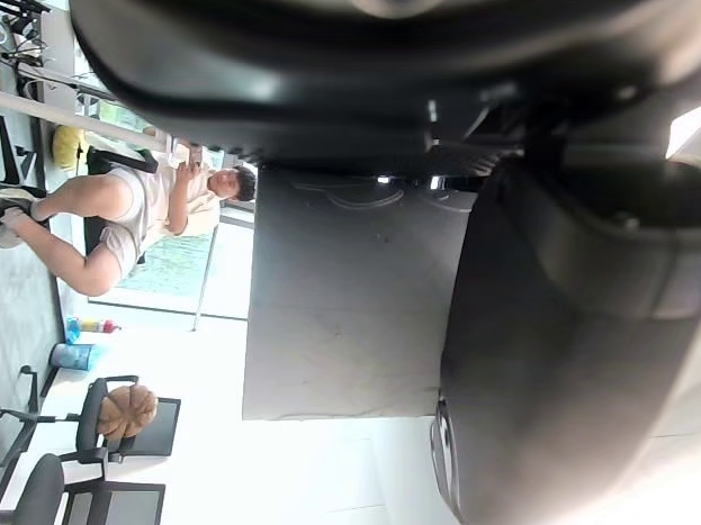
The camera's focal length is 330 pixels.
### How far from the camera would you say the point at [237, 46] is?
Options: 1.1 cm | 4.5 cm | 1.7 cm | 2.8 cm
4.5 cm

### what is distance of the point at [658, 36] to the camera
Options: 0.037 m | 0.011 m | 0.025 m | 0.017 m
0.037 m

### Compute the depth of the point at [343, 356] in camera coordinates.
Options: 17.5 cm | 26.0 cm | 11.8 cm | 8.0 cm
8.0 cm

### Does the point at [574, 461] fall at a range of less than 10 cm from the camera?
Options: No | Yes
Yes

